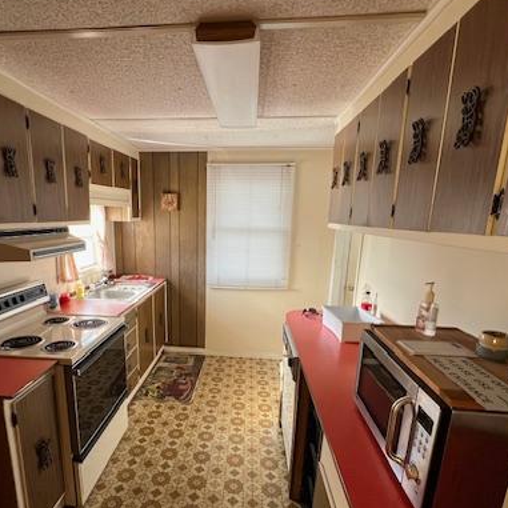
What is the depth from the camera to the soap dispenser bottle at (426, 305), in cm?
157.9
